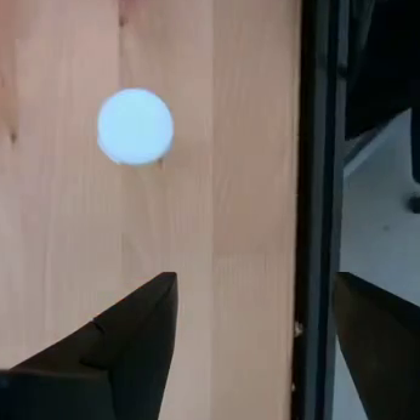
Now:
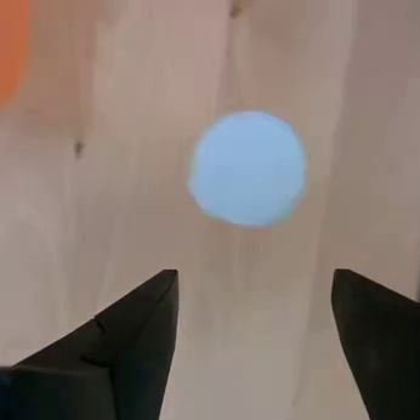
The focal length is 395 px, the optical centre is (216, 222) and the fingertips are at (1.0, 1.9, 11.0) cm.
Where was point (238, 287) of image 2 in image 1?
[158, 251]
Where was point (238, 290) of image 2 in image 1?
[159, 254]
